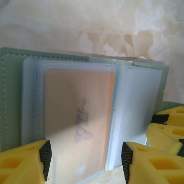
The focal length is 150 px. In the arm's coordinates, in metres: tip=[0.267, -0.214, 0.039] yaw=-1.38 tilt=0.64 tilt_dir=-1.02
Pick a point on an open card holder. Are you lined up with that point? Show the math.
Open card holder: pixel (10, 96)
Where the gripper would land if lowered straight down: (74, 137)
Error right in the picture ≈ -0.035 m
Error up in the picture ≈ 0.033 m
Picture right, in the arm's axes = (cos(yaw), sin(yaw)) = (cos(-1.38), sin(-1.38)) = (0.190, -0.982)
Picture up, in the arm's axes = (-sin(yaw), cos(yaw)) = (0.982, 0.190)
Move = error right × picture right + error up × picture up = -0.035 × (0.190, -0.982) + 0.033 × (0.982, 0.190) = (0.026, 0.041) m
New position = tip + move = (0.267, -0.214) + (0.026, 0.041) = (0.293, -0.173) m
Length of the move = √(0.026² + 0.041²) = 0.049 m
Lined up (within 0.02 m)? 0.049 ≥ 0.02, so no
